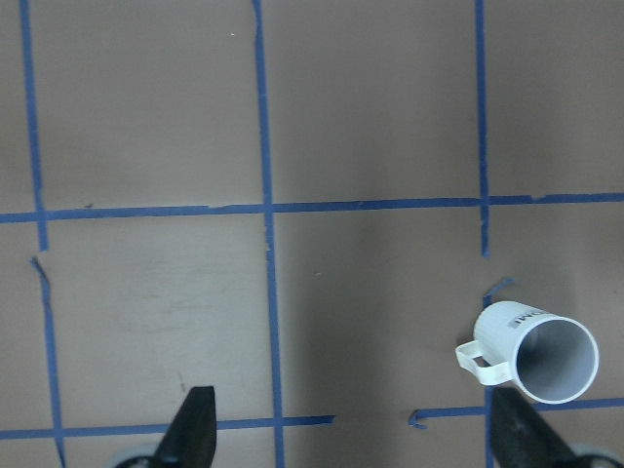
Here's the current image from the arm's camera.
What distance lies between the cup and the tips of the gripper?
~0.436 metres.
